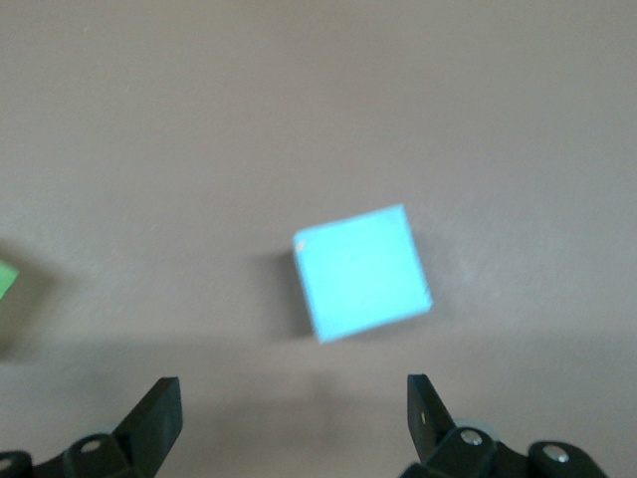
Move the green block at (7,273), not the camera: which way, horizontally, gets it centred in the image?
(A) right (B) left
(A) right
if the gripper shifts left, is it moving toward the light blue block at (361,276)?
(A) No (B) Yes
(A) No
In which vertical direction within the image would the gripper move toward the light blue block at (361,276)?
(A) up (B) down
(A) up
For the gripper to move toward the green block at (7,273), is the correct image-space direction up or down?
(A) up (B) down
(A) up
